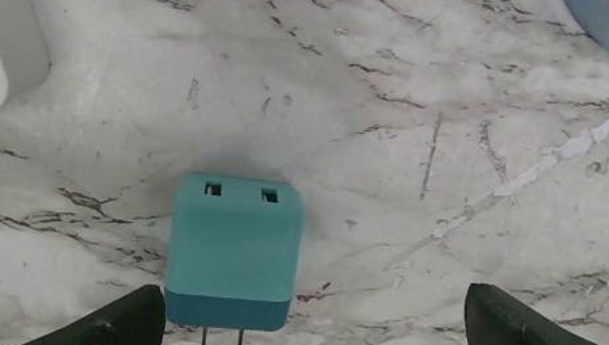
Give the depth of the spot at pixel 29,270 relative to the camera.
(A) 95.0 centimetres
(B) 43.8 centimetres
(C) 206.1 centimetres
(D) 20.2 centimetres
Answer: (D)
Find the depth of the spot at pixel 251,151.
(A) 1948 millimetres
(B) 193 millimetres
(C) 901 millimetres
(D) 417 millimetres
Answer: (B)
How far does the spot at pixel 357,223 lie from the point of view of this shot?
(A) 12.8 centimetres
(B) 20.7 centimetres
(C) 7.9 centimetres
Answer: (B)
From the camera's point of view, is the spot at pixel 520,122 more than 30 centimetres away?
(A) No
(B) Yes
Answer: (A)
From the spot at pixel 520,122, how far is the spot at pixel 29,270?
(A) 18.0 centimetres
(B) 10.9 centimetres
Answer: (A)
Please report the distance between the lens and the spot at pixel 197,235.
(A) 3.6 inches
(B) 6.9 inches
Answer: (B)
